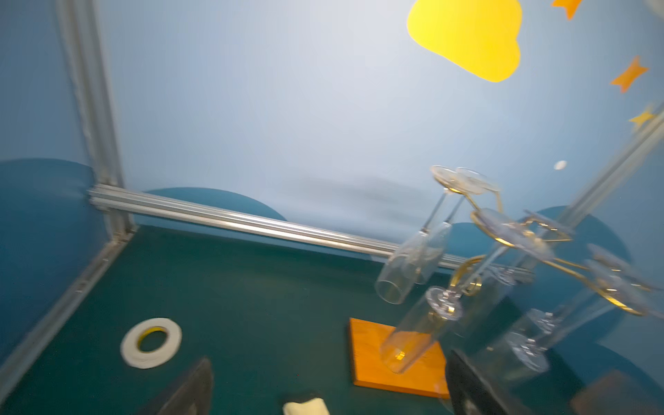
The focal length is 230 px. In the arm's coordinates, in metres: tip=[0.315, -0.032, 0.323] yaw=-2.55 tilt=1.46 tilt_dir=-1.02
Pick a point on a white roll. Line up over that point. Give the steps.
White roll: at (151, 343)
Spot straight below the gripper: below the picture
Error right in the picture ≈ -0.170 m
Error up in the picture ≈ 0.148 m
Picture right, in the arm's axes = (cos(yaw), sin(yaw)) = (cos(-2.55), sin(-2.55)) = (-0.830, -0.558)
Picture up, in the arm's axes = (-sin(yaw), cos(yaw)) = (0.558, -0.830)
Move = error right × picture right + error up × picture up = -0.170 × (-0.830, -0.558) + 0.148 × (0.558, -0.830) = (0.224, -0.028) m
New position = tip + move = (0.315, -0.032) + (0.224, -0.028) = (0.539, -0.060) m
Distance to move = √(0.224² + (-0.028)²) = 0.226 m
Lined up before moving (within 0.02 m)? 0.226 ≥ 0.02, so no
